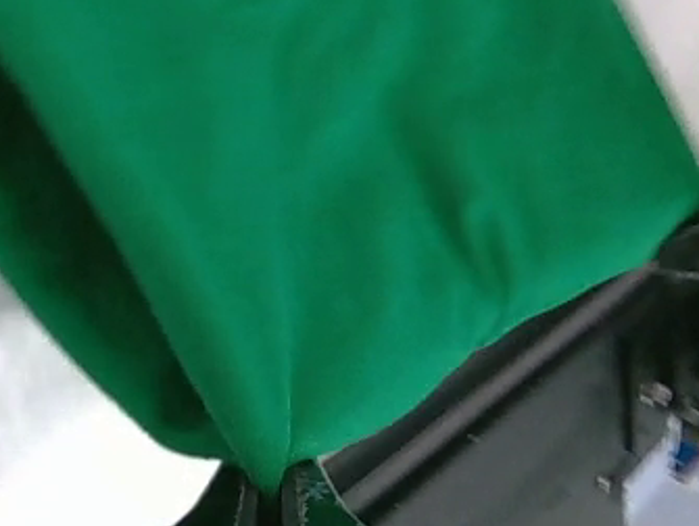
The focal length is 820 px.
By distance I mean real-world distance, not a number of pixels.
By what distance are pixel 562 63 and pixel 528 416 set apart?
152mm

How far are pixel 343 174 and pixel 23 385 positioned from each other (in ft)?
0.323

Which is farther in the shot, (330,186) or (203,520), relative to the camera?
(330,186)

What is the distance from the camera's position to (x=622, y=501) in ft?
1.446

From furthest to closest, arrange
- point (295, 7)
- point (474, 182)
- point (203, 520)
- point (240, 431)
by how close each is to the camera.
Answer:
point (474, 182) → point (295, 7) → point (240, 431) → point (203, 520)

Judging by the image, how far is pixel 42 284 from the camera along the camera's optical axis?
6.40 inches

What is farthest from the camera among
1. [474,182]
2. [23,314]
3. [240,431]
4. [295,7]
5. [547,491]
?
[547,491]

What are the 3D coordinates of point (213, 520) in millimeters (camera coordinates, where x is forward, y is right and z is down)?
(97, -17, 32)

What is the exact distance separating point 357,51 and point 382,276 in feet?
0.209

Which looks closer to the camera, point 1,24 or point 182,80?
point 1,24

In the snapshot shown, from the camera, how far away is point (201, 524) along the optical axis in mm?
96

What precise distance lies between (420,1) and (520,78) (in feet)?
0.144

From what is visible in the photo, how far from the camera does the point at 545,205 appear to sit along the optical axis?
261 millimetres

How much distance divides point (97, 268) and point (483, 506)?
225mm

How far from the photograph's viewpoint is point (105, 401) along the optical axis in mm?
196

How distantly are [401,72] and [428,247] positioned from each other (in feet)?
0.172

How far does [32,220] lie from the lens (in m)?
0.162

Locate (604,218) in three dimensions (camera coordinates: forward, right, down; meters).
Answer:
(0.265, 0.079, -0.013)

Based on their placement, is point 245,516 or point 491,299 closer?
point 245,516

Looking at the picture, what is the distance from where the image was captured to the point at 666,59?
397mm

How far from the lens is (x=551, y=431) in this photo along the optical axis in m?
0.373

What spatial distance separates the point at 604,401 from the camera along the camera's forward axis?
1.340 feet

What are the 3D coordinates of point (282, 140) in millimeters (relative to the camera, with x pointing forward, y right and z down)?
(210, -18, -30)
